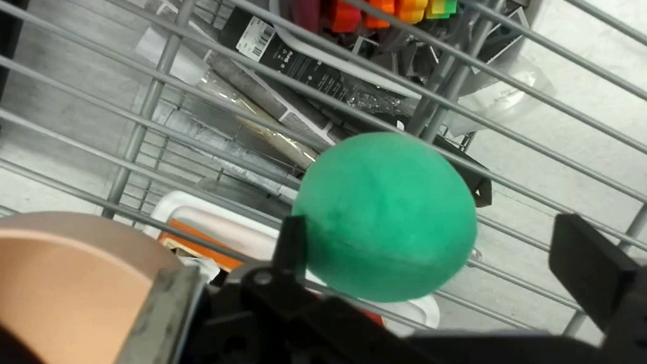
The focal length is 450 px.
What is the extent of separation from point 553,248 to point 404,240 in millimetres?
54

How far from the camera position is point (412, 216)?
0.158 metres

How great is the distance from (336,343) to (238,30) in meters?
0.611

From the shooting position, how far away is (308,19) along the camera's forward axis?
54.8 centimetres

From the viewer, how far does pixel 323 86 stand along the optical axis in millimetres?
644

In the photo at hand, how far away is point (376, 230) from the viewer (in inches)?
6.12

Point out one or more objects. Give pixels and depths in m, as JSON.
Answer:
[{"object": "pink pot", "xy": [59, 289], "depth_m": 0.169}]

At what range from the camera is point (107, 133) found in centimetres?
90.4

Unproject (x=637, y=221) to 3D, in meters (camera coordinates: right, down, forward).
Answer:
(0.159, 0.020, 0.222)

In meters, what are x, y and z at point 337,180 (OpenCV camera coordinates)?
(0.005, 0.000, 0.165)

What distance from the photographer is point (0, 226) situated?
154mm

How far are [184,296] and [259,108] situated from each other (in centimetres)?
65.3

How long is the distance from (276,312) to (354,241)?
58 mm

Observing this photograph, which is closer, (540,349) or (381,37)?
(540,349)

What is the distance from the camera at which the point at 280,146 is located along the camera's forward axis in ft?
2.536

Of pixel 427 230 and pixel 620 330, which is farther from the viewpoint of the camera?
pixel 427 230

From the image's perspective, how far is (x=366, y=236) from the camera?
15.6 cm
